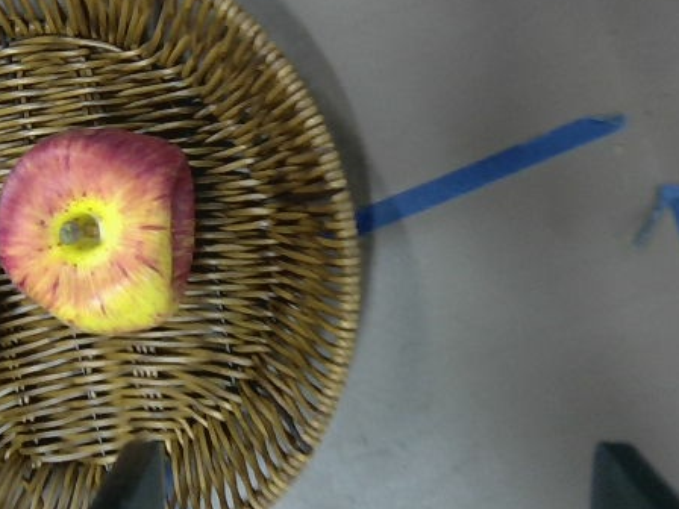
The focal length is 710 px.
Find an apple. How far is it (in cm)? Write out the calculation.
Pixel: (96, 208)
Edges: (94, 129), (94, 332)
Apparent size = 332 - 129 = 203 px
Real size ≈ 6.9 cm
Distance from the camera = focal length * real size / apparent size = 710 * 6.9 / 203 = 24.1 cm
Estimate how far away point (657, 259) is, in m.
0.282
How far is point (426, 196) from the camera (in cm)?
28.8
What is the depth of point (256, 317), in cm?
29.4
